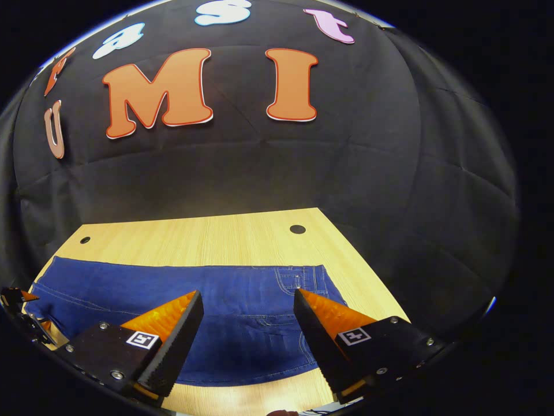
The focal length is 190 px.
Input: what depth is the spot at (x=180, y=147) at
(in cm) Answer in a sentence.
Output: That's 46.5 centimetres.
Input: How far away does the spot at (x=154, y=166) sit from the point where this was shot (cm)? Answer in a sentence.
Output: It's about 47.3 centimetres away.
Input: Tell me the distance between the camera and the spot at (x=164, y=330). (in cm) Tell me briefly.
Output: Somewhere near 6.9 centimetres.
